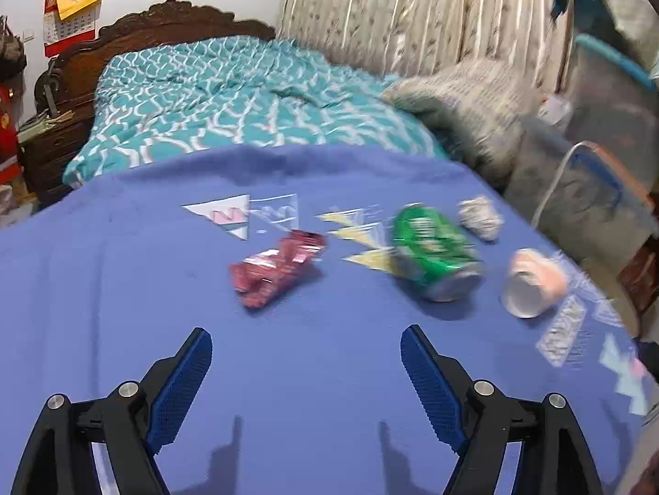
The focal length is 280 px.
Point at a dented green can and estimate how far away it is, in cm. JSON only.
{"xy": [434, 251], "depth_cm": 23.2}
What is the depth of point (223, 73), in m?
1.130
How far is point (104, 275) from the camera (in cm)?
22.4
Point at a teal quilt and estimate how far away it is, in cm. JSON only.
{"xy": [233, 100], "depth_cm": 79.9}
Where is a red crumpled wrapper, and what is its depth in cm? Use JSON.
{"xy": [277, 267], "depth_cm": 23.7}
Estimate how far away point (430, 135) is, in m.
0.679
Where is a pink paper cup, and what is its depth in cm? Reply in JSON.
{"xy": [534, 283], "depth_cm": 21.9}
